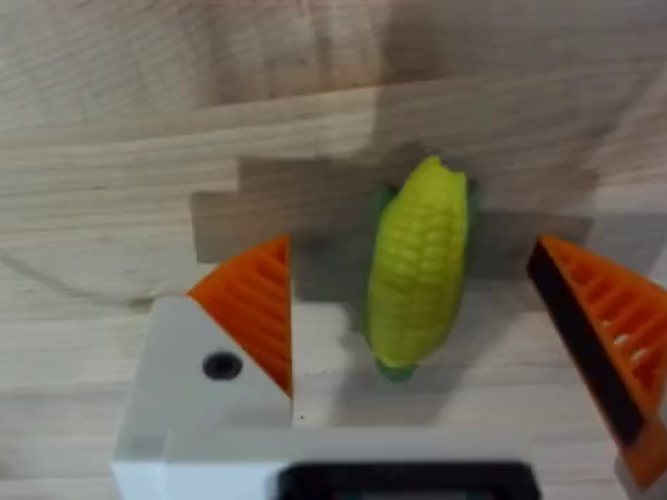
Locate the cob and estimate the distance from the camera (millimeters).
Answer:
(416, 267), 163 millimeters

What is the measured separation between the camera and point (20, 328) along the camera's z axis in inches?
8.48

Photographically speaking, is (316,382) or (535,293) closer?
(535,293)

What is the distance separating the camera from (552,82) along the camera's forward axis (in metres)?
0.170

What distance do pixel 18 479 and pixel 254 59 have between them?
270 mm

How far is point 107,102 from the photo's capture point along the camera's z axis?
0.549ft

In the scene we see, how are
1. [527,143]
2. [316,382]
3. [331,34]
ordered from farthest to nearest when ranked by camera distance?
[316,382] → [527,143] → [331,34]

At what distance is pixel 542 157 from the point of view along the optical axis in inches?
7.20

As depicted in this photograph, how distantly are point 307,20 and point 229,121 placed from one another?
0.041 m

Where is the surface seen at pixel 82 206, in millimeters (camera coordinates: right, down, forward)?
(-96, -17, 187)

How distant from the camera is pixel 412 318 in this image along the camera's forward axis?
0.587ft

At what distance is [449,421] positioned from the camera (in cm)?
25.3

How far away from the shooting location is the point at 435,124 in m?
0.176

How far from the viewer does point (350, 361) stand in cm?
23.1

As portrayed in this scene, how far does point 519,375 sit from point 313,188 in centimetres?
13.1

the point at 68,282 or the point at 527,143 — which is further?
the point at 68,282

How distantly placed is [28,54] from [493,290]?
7.52 inches

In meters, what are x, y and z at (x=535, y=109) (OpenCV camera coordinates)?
(0.066, -0.046, 0.174)
